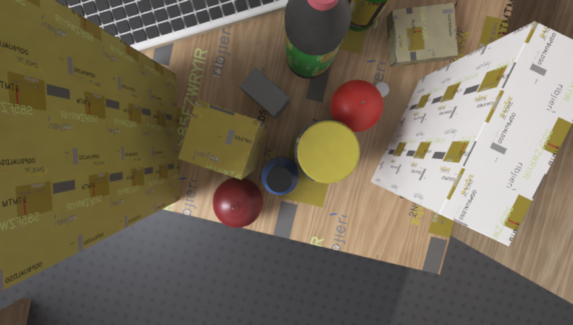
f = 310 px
**Question:** Is the block at [265, 93] set back farther from the camera than the bottle at [280, 175]?
**Answer:** Yes

**Question:** Of the coin at [382, 89] and the box at [484, 131], which lies nearer to the camera?
**Answer:** The box

**Question:** Need depth of point [322, 41] from the camera. Report lengths in centimeters.
**Answer:** Approx. 31.0 cm

